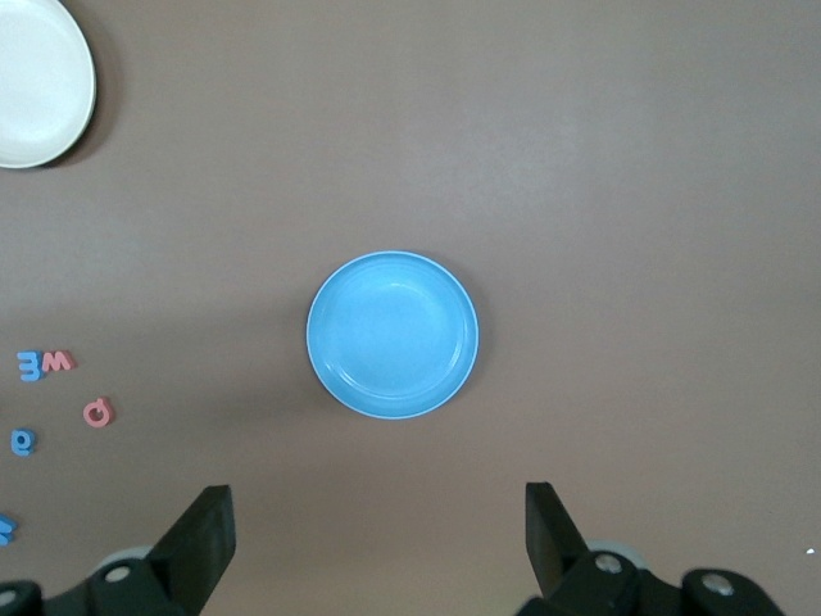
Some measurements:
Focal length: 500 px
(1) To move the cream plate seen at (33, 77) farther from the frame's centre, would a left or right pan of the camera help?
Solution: Right.
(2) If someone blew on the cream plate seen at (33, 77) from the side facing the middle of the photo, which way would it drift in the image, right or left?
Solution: Left.
